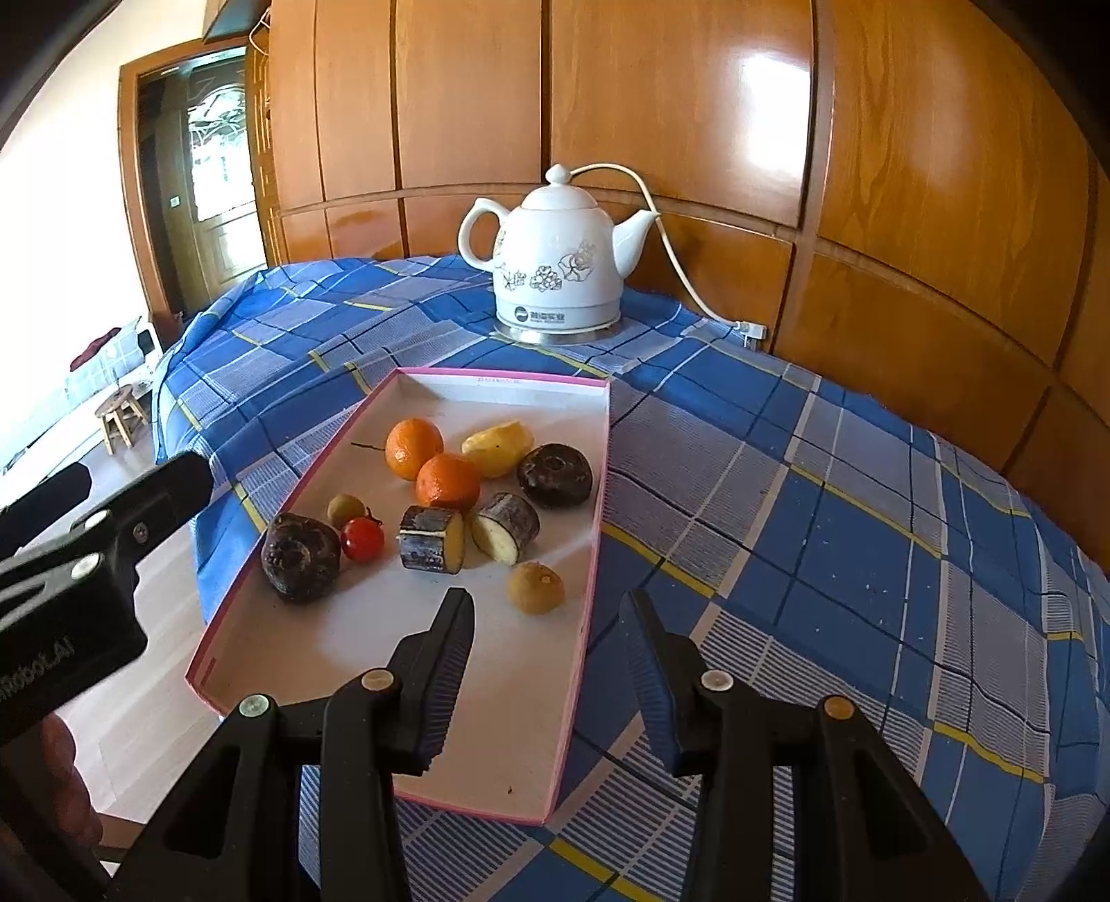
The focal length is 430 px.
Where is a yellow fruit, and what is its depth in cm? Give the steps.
Location: (494, 449)
Opposite edges: (484, 430), (516, 464)
Span in pixels = √((516 - 484)² + (464 - 430)²) = 47 px
True span ≈ 3.0 cm
Depth = focal length · true span / span in pixels = 430 · 3.0 / 47 = 27.4 cm
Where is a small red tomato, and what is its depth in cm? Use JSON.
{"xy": [364, 540], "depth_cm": 22.5}
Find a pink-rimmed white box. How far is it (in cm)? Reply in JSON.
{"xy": [499, 765], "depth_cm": 15.6}
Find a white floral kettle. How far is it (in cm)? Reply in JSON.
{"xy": [560, 264], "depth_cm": 39.1}
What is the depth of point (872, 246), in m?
0.32
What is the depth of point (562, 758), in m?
0.14
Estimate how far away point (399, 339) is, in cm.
44.8
